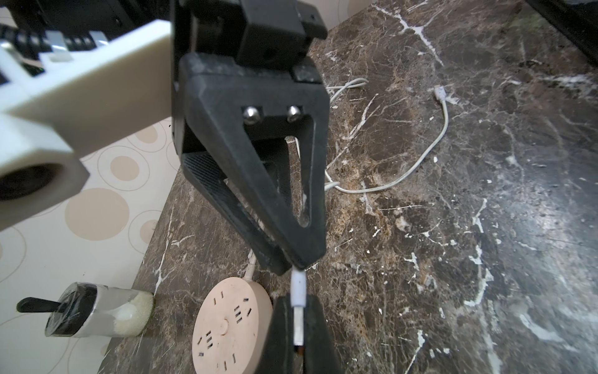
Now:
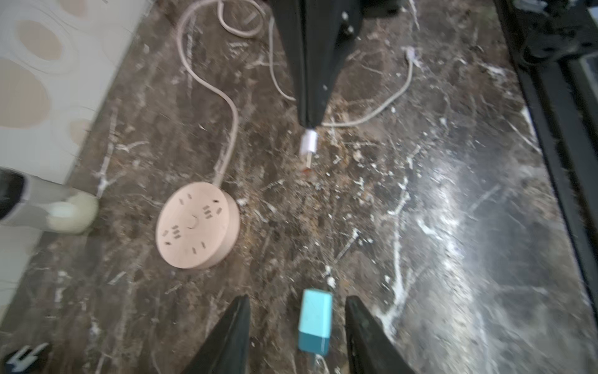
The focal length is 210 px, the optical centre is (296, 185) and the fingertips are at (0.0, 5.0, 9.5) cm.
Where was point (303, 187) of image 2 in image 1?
[340, 271]
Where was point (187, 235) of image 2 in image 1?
[219, 345]
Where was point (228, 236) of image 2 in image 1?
[257, 346]
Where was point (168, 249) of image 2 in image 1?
[201, 362]
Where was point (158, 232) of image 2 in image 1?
[194, 339]
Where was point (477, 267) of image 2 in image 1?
out of view
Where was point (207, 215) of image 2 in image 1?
[238, 318]
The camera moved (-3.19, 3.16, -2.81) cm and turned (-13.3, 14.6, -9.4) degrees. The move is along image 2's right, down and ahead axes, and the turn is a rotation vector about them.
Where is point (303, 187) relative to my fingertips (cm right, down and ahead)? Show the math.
Match in image 1: (340, 271)
Lens distortion: small, but non-square pixels can throw off triangulation
Depth by eye ≈ 27.3 cm
Right of the camera = (x − centre x) × depth / focal length = (303 − 296) × 27.3 / 210 = 0.9 cm
Down from the camera = (y − centre y) × depth / focal length = (187 − 185) × 27.3 / 210 = 0.3 cm
Offset = (right, down, depth) − fingertips = (0.9, 0.3, 27.3) − (0.0, 5.0, 9.5) = (0.9, -4.7, 17.8) cm
Between the fingers? no
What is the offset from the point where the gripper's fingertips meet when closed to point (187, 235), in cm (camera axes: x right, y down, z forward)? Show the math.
Match in image 1: (219, 345)
Lens distortion: small
Corrected for the turn = (219, 345) rotated by (13.3, -14.6, 9.4) degrees = (144, 277)
Disparity in x = 144 − 187 = -43 px
Pixels from centre = 144 − 296 = -152 px
Depth = (focal length × move right − pixels from centre × move ahead) / disparity = (210 × (-3.19) − (-152) × (-2.81)) / (-43) = (-669.9 − 427.12) / (-43) = -1097.02 / (-43) = 25.5 cm
Right of the camera ≈ -13.2 cm
Down from the camera ≈ 5.7 cm
Offset = (right, down, depth) − fingertips = (-13.2, 5.7, 25.5) − (0.0, 5.0, 9.5) = (-13.2, 0.7, 16.0) cm
Between the fingers? no
